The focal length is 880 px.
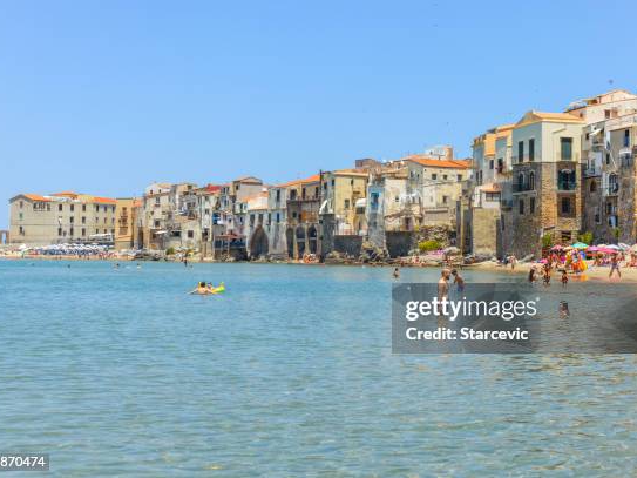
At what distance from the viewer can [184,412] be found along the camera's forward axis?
44.0 ft

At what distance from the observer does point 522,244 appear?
7302 centimetres

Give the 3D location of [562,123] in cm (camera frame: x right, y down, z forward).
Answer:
(1966, -926, 7087)

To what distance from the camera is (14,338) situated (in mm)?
24852

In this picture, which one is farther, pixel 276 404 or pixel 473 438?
pixel 276 404

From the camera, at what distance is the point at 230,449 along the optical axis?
1115 centimetres

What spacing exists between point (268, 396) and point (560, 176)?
194 feet

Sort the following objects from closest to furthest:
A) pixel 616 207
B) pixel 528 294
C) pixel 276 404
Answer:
1. pixel 276 404
2. pixel 528 294
3. pixel 616 207

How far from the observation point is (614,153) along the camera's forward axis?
65720mm

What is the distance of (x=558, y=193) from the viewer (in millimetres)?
70249

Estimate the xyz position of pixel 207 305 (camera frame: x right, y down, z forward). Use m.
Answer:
(-5.13, 3.08, 40.65)

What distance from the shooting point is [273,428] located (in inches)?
487

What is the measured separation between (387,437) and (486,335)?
13.3m

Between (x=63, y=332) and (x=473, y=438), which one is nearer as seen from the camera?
(x=473, y=438)

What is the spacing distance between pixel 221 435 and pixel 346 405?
107 inches

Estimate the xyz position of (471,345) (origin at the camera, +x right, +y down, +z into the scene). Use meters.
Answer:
(3.74, 2.62, 21.59)

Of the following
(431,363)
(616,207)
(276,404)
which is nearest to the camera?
(276,404)

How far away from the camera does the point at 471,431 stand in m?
12.1

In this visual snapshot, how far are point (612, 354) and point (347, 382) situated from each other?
715 cm

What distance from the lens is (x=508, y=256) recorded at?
246ft

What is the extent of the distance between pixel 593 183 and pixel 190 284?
32.1m

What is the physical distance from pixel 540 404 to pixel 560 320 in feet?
51.0

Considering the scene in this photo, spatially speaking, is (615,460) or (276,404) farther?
(276,404)
